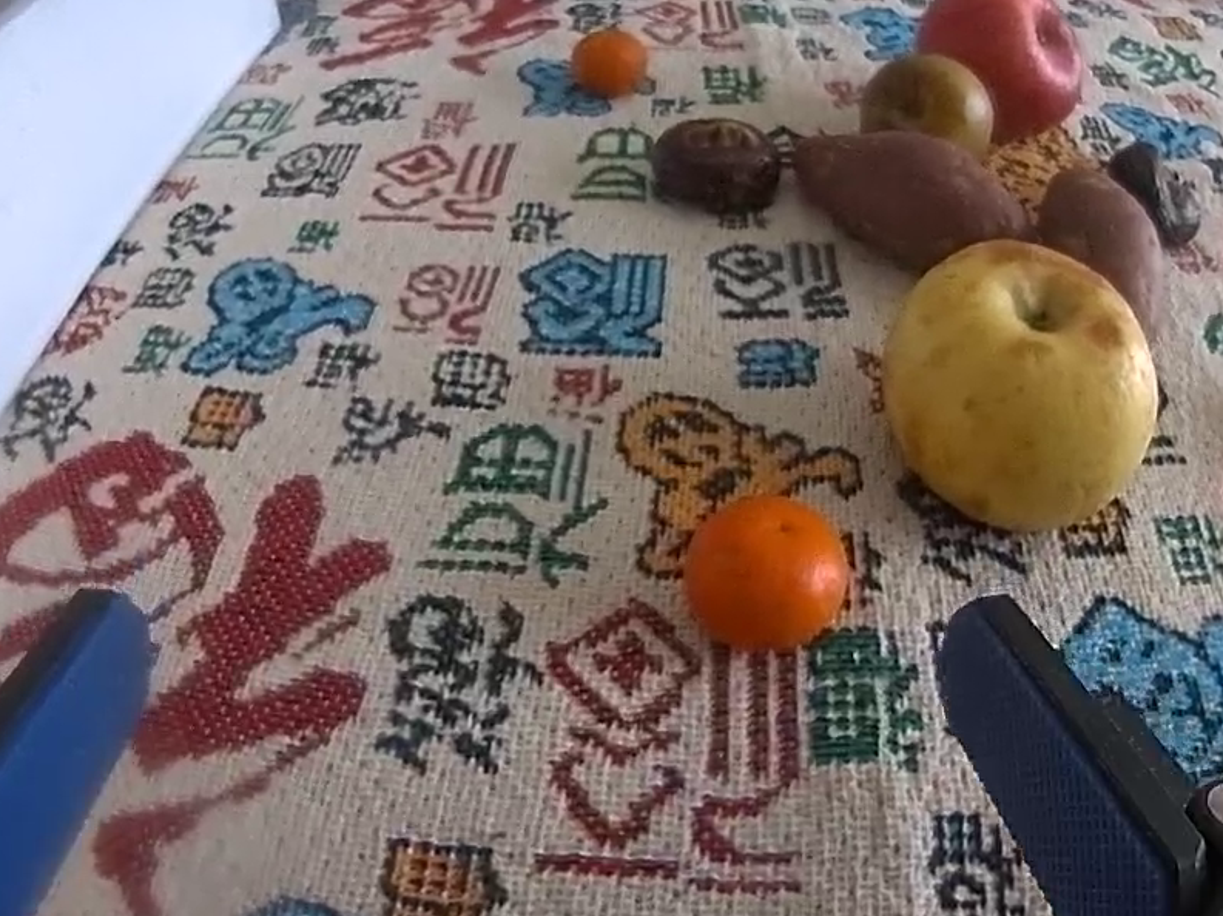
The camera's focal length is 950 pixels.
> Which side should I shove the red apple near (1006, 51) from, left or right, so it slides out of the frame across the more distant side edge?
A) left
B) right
B
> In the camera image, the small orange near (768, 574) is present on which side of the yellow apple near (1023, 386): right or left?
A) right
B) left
B
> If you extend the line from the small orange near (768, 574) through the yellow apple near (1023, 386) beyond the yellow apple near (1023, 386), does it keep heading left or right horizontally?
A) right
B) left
A
